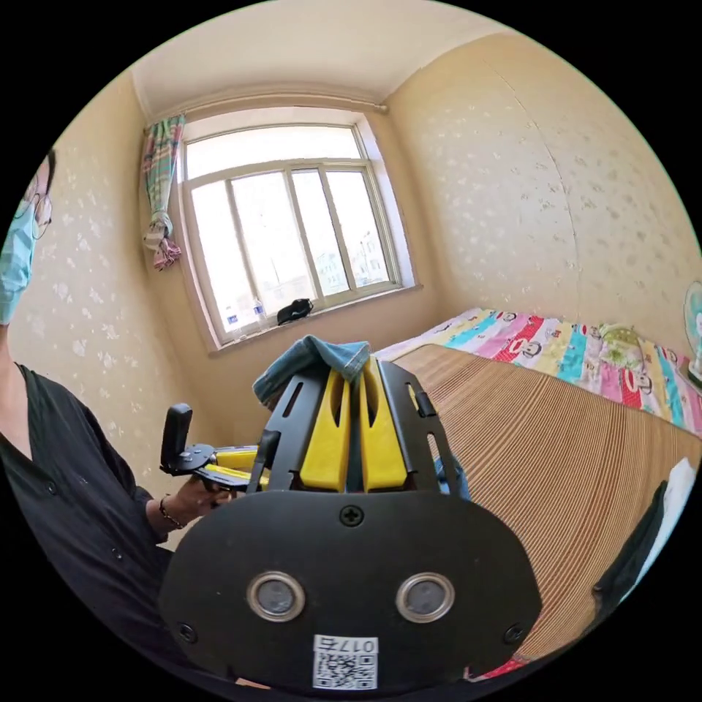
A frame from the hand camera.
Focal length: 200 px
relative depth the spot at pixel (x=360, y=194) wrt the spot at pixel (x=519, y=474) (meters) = 1.20
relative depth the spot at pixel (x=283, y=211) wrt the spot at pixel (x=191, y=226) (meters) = 0.31
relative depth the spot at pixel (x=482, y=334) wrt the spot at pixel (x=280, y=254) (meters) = -0.31
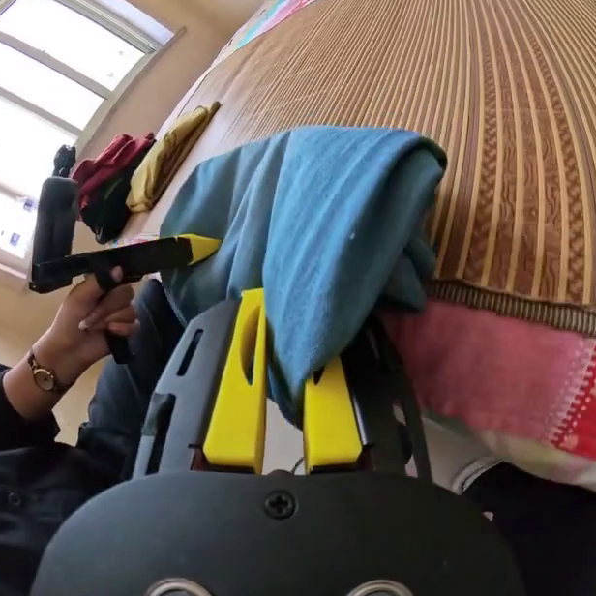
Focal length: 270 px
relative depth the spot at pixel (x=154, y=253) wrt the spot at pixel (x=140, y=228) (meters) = -0.31
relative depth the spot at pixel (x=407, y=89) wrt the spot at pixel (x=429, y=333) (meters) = 0.06
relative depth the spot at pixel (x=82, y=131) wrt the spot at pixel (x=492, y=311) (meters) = 0.95
